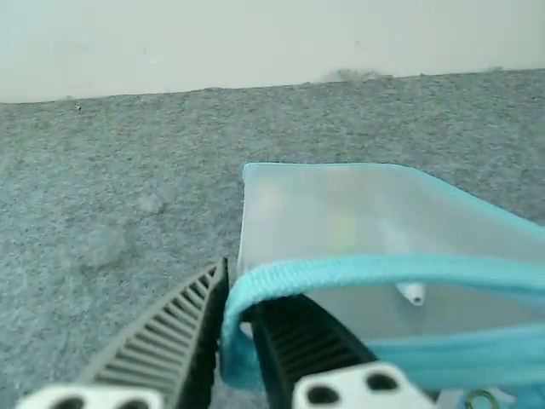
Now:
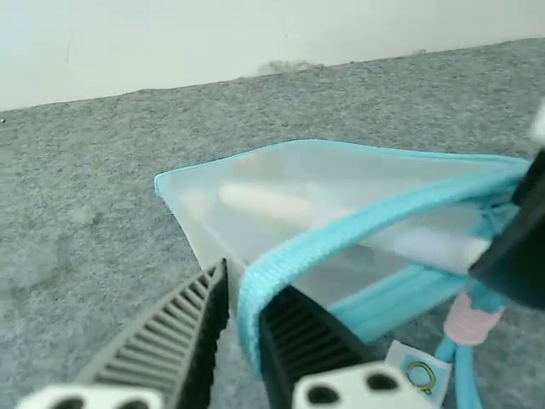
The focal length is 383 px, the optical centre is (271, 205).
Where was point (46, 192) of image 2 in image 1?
[116, 178]
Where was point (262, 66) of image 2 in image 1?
[329, 73]
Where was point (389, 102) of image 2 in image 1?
[461, 119]
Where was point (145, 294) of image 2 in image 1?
hidden
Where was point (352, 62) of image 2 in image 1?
[422, 75]
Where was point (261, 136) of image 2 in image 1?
[326, 143]
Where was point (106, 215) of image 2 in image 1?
[171, 205]
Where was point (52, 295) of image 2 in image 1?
[118, 276]
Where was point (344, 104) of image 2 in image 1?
[412, 117]
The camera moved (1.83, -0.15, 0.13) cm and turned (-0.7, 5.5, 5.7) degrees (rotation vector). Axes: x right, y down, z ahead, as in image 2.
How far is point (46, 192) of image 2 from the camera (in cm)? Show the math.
In image 1: (116, 178)
Lens distortion: small
With the camera's turn undone = (116, 178) rotated by (0.7, -5.5, -5.7) degrees = (69, 190)
Parallax in x = 69 - 46 = 23 px
Pixels from centre = 69 - 271 = -202 px
Depth = (focal length · move right - pixels from centre · move ahead) / parallax = (383 · 1.83 - (-202) · 0.13) / 23 = (700.89 - (-26.26)) / 23 = 727.15 / 23 = 31.6 cm
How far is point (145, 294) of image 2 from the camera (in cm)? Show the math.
In image 1: hidden, so can't triangulate
Depth ≈ 23.5 cm
